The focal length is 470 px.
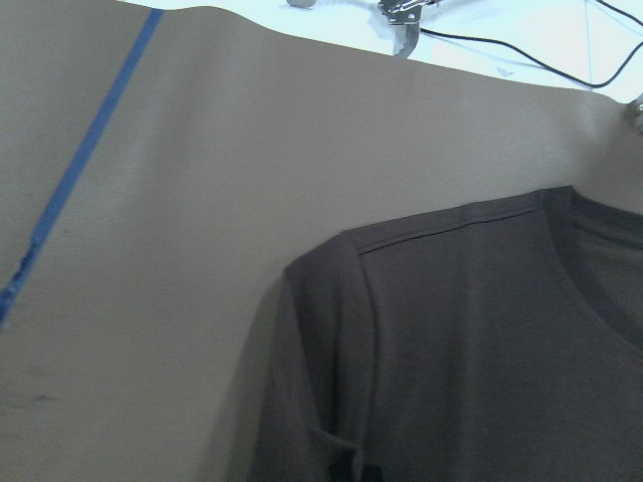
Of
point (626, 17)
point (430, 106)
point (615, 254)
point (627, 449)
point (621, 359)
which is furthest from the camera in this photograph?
point (626, 17)

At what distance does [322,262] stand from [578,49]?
1.437 feet

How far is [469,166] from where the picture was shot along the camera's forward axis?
0.318 m

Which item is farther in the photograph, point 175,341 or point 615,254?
point 615,254

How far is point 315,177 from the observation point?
306mm

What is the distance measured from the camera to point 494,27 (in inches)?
20.65

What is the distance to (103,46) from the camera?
338 millimetres

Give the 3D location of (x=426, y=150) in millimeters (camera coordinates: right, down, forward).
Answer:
(72, -64, 321)

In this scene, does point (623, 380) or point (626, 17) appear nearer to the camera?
point (623, 380)

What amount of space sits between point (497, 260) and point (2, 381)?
0.286m

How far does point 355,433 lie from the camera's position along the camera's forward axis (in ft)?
0.796

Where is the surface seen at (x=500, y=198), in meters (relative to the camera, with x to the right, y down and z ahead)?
(0.118, -0.030, 0.310)

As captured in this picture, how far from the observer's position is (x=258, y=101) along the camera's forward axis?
32.8 cm

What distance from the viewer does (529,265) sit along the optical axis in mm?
291

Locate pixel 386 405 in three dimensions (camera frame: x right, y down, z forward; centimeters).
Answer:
(3.4, 8.7, 25.0)

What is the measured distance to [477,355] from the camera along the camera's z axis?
0.265 metres

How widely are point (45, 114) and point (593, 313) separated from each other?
372mm

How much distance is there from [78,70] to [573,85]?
0.475 meters

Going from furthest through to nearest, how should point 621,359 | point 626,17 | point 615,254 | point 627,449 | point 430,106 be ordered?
point 626,17 > point 430,106 > point 615,254 > point 621,359 > point 627,449

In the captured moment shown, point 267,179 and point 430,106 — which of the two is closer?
point 267,179

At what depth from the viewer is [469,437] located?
0.806 feet

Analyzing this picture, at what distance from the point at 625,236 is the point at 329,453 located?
23.4 cm

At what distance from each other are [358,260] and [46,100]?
0.775 ft
